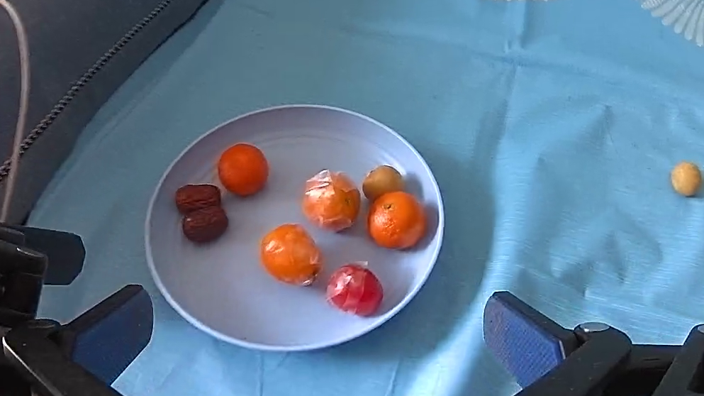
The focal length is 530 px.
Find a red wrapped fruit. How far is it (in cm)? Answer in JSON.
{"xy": [355, 288], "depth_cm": 30.2}
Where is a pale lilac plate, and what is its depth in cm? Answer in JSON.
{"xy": [252, 328], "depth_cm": 30.8}
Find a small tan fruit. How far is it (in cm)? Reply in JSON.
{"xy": [684, 177], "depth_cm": 33.8}
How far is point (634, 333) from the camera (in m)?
0.282
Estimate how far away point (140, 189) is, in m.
0.385
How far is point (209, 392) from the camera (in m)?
0.292
